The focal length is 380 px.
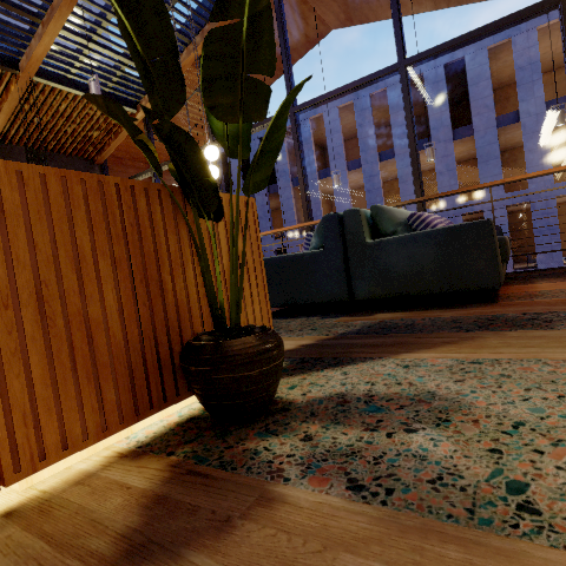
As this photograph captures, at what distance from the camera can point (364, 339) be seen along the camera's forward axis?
2117mm

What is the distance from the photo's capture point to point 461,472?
0.76 m

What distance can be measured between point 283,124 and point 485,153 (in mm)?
23037

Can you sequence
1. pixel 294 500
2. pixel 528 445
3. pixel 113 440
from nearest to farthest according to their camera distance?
pixel 294 500 → pixel 528 445 → pixel 113 440

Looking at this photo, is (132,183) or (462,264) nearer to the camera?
(132,183)

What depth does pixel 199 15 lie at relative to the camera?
7483 millimetres

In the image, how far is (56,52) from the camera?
6828mm

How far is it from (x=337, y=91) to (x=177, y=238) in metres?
6.42

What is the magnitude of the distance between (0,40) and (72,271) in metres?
7.86

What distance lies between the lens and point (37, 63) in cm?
660

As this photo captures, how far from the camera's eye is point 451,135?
21384mm

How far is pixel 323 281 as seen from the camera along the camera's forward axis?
3354mm

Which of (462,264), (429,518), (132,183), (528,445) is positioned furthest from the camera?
(462,264)

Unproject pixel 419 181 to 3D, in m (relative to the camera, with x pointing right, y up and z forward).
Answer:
(2.14, 1.62, 6.27)

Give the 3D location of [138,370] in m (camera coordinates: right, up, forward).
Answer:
(-0.45, -0.27, 1.13)

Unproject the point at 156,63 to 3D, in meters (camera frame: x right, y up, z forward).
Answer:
(-0.35, 0.61, 1.03)

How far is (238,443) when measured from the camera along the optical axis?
984 mm

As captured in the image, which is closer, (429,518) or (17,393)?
(429,518)

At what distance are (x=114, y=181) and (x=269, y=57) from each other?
0.57 m

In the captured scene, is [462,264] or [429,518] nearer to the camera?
[429,518]

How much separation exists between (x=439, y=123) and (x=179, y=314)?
2381 centimetres

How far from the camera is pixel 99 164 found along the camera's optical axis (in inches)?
401

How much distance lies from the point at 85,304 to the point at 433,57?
679 cm
